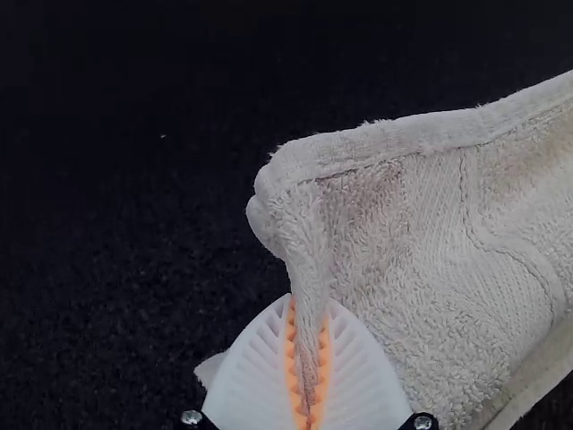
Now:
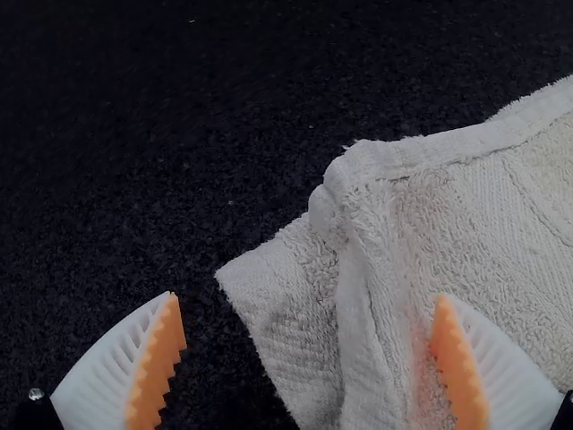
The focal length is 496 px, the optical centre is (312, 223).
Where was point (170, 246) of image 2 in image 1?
[156, 345]
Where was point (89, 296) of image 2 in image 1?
[95, 381]
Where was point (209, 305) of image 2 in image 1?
[188, 391]
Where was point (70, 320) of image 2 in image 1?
[81, 398]
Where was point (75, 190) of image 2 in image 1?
[75, 292]
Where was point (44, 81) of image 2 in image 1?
[36, 183]
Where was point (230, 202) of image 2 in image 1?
[201, 311]
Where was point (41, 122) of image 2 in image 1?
[38, 224]
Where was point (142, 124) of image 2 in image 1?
[126, 237]
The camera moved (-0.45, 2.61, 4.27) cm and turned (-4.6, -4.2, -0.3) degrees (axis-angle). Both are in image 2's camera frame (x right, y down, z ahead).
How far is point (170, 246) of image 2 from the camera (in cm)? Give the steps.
Match in image 1: (156, 345)
Lens distortion: too large to triangulate
Estimated depth: about 14.9 cm
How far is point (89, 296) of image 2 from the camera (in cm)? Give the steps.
Match in image 1: (95, 381)
Lens distortion: too large to triangulate
Estimated depth: about 14.2 cm
